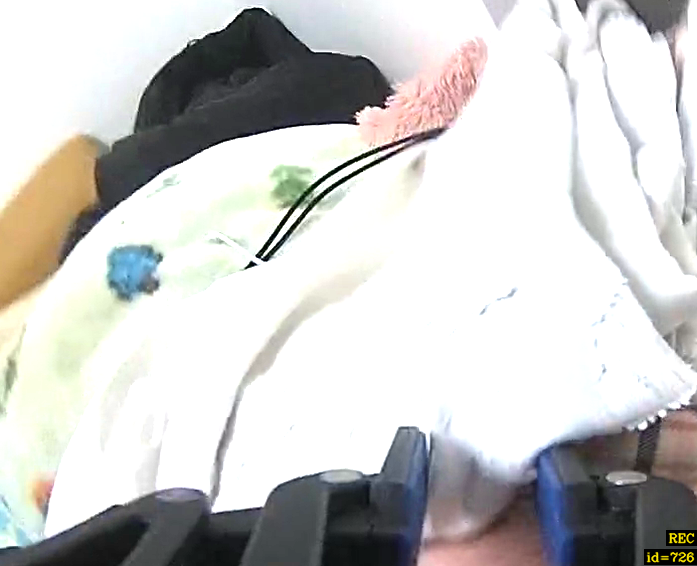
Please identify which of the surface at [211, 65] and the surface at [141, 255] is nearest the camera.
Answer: the surface at [141, 255]
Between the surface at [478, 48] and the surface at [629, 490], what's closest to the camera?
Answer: the surface at [629, 490]
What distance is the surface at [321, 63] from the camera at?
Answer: approximately 34.6 inches
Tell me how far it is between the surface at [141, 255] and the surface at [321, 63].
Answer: approximately 16.9 inches
